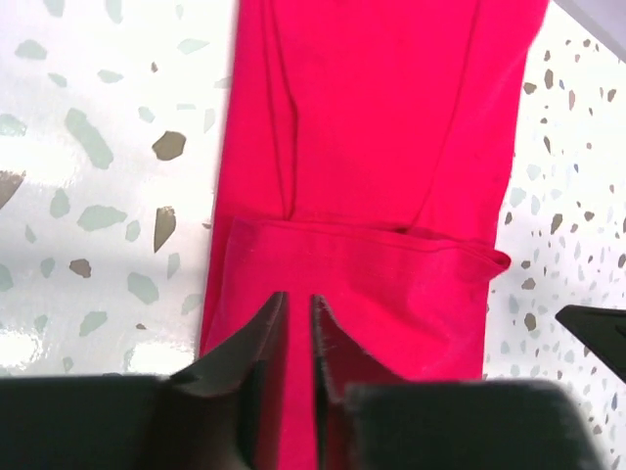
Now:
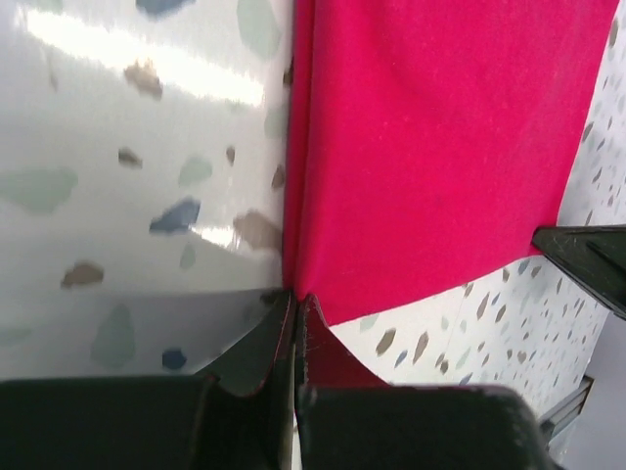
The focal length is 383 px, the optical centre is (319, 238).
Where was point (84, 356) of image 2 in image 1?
out of view
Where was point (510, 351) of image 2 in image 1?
out of view
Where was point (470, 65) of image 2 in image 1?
hidden
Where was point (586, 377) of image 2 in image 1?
out of view
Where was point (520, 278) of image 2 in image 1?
out of view
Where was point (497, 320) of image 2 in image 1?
out of view
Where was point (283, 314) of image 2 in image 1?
on the gripper
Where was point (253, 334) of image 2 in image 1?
on the gripper
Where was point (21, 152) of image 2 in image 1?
out of view
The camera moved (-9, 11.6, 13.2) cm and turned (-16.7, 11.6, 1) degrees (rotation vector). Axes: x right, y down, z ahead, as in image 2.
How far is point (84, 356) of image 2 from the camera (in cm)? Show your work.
Match in image 1: out of view, so can't triangulate
Depth ≈ 10.8 cm
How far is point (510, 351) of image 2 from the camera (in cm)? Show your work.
Match in image 1: out of view, so can't triangulate
Depth ≈ 34.6 cm
